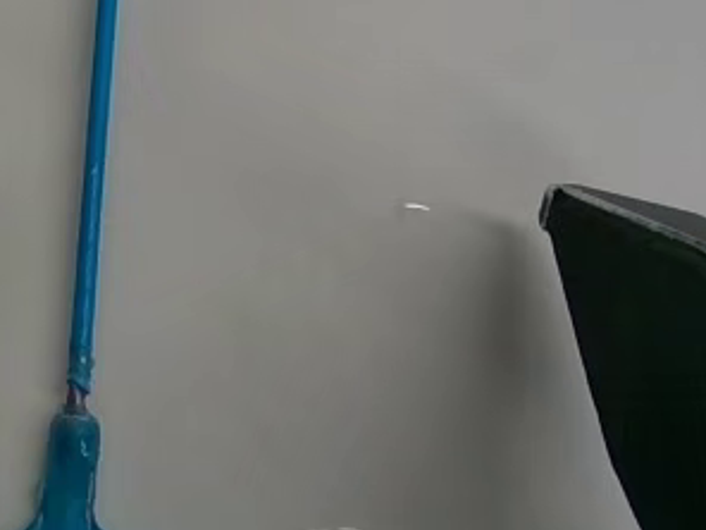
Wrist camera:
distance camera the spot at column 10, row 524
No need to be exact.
0.10 meters

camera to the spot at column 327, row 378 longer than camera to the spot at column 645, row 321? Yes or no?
yes

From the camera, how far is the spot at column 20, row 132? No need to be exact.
0.10 meters

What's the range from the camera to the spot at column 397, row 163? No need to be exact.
0.11 meters

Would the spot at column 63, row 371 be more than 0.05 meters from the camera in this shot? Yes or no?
yes

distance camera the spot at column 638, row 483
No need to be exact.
0.09 meters

